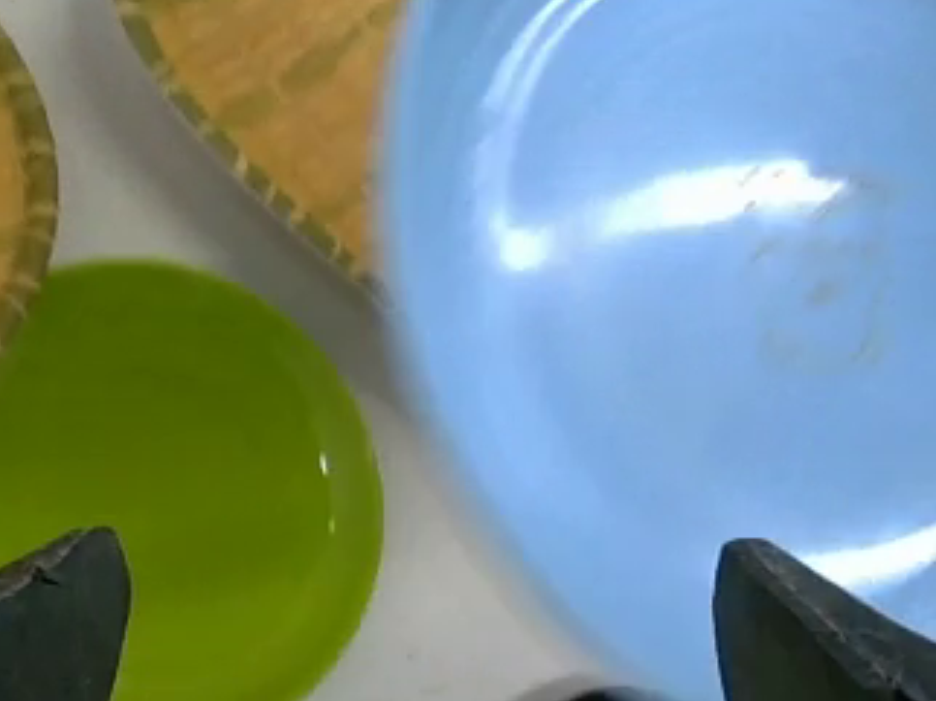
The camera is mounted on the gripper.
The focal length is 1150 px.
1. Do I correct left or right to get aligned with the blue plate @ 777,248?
right
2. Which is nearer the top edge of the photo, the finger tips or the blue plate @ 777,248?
the blue plate @ 777,248
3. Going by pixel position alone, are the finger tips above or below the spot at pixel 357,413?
below
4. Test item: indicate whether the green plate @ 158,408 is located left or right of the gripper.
left
